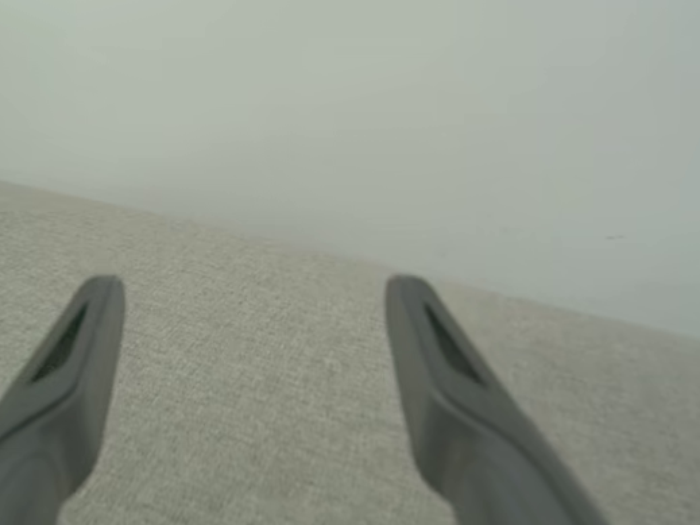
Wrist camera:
[request] Need the farther of the spot at pixel 622,163 and the spot at pixel 476,473 from the camera.
[reply] As for the spot at pixel 622,163 and the spot at pixel 476,473, the farther away is the spot at pixel 622,163.
[request] Give the depth of the spot at pixel 602,347 relative to the camera.
[reply] The spot at pixel 602,347 has a depth from the camera of 29.6 cm.
[request] Give an estimate of the distance between the spot at pixel 418,208 and the spot at pixel 453,486.
[reply] The direct distance between the spot at pixel 418,208 and the spot at pixel 453,486 works out to 44.0 cm.
[request] Could you estimate how far the spot at pixel 418,208 is from the camera?
[reply] The depth at the spot at pixel 418,208 is 51.4 cm.
